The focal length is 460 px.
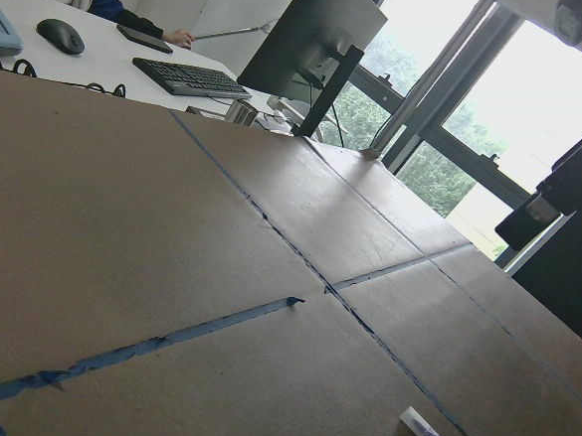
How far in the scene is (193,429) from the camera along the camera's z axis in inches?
12.25

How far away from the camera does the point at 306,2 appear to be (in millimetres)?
971

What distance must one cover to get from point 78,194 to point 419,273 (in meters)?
0.582

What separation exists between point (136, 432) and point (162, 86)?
0.983m

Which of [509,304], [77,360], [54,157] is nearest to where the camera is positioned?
[77,360]

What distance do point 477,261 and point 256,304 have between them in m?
0.820

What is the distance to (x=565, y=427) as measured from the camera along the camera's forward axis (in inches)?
25.75

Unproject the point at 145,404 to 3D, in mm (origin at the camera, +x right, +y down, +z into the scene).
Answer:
(-95, 123, 305)

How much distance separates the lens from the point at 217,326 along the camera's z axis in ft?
1.330

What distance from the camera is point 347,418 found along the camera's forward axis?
0.408 meters

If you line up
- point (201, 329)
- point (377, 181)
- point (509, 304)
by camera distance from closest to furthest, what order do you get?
1. point (201, 329)
2. point (509, 304)
3. point (377, 181)

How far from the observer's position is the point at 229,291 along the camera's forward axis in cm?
45.5

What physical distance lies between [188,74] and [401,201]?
2.217 feet

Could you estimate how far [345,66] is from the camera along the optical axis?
3.943 ft

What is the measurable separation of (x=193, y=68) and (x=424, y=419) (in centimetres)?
119.6

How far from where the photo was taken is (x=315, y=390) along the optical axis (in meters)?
0.413

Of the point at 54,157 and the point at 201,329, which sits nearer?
the point at 201,329

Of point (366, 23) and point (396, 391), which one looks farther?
point (366, 23)

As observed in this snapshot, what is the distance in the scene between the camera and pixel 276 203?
0.699 m

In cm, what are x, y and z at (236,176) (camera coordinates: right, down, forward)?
(-8.2, -6.2, 69.0)

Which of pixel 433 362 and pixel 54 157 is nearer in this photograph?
pixel 54 157

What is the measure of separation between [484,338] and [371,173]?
0.585 m

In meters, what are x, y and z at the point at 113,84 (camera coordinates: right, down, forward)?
(-0.372, -0.280, 0.971)
